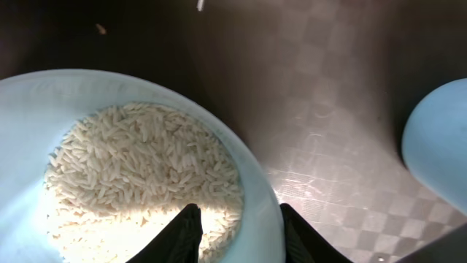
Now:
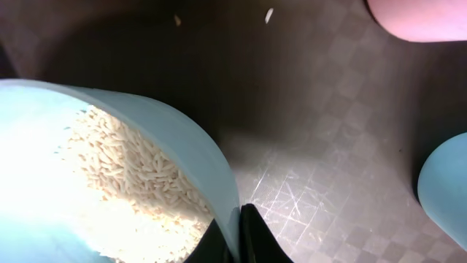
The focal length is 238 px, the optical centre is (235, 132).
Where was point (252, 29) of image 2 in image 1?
[188, 22]
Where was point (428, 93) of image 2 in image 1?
[394, 52]
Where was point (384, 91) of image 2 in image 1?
[348, 59]
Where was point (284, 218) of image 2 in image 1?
hidden
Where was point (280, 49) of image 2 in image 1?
[225, 38]
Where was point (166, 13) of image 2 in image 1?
[89, 25]
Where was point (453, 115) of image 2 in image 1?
[425, 70]
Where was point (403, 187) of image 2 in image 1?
[389, 156]
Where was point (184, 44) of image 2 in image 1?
[118, 55]
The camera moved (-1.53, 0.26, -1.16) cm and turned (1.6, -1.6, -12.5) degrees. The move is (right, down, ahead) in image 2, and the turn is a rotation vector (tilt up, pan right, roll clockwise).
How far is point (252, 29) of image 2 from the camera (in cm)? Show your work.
Match in image 1: (188, 22)
Lens distortion: small
Without the rotation = (188, 22) rotated by (-1.6, 1.6, 12.5) degrees = (219, 24)
Shift in x = 219 - 252 = -33 px
Pixels from centre = 219 - 235 = -16 px
Depth = (focal length · move right - pixels from centre · move ahead) / shift = (238 · (-1.53) - (-16) · (-1.16)) / (-33) = (-364.14 - 18.56) / (-33) = -382.7 / (-33) = 11.6 cm
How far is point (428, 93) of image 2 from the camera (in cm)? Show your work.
Match in image 1: (394, 52)
Lens distortion: small
Without the rotation = (394, 52) rotated by (-1.6, 1.6, 12.5) degrees = (416, 95)
Shift in x = 416 - 428 = -12 px
Pixels from centre = 416 - 235 = 181 px
Depth = (focal length · move right - pixels from centre · move ahead) / shift = (238 · (-1.53) - 181 · (-1.16)) / (-12) = (-364.14 - (-209.96)) / (-12) = -154.18 / (-12) = 12.8 cm
